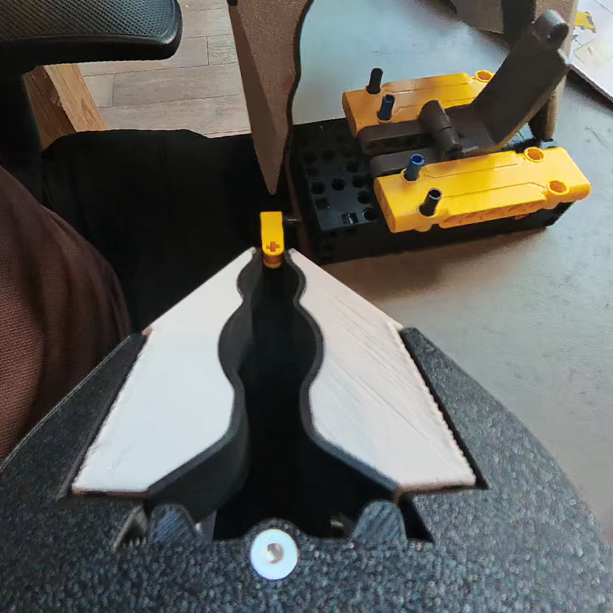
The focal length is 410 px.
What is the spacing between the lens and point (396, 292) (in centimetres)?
16.4

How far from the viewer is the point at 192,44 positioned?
1.33 metres

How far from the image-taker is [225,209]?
0.30 metres

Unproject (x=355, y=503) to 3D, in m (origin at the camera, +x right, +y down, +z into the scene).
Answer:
(0.008, 0.033, 0.071)

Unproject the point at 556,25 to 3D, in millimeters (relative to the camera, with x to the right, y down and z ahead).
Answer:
(75, -86, 126)

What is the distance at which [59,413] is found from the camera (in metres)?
0.07

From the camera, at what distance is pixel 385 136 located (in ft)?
0.51

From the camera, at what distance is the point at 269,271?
0.405 feet

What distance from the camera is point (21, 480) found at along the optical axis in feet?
0.20

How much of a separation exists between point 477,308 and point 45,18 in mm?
334

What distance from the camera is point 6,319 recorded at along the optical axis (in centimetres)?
16.5

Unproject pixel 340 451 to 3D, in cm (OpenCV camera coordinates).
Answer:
(0.5, 2.4, 7.0)

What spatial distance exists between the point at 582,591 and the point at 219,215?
0.29m

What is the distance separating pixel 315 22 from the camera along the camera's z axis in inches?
9.57
